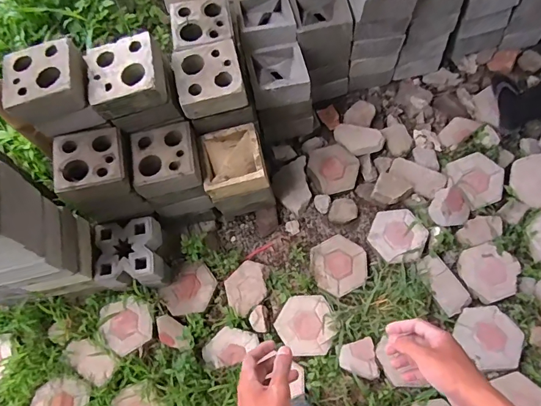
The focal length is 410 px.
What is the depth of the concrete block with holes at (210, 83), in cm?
129.1
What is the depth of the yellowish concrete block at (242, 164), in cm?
136.4
